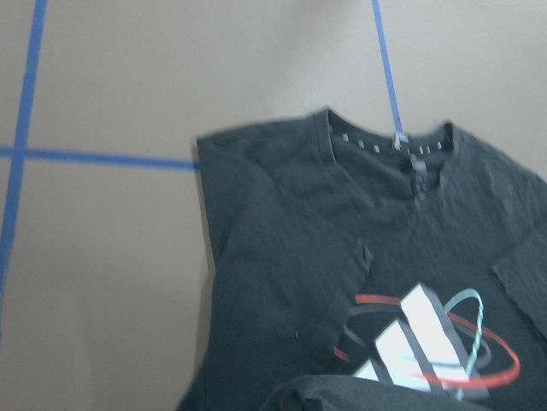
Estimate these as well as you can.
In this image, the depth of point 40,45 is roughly 38.7 centimetres.
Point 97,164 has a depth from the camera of 36.2 centimetres.
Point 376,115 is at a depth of 48.8 centimetres.
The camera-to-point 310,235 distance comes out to 39.0 centimetres.
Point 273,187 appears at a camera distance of 40.0 centimetres.
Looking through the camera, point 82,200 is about 34.7 centimetres away.
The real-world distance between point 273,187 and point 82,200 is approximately 17.5 centimetres.
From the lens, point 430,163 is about 47.1 centimetres away.
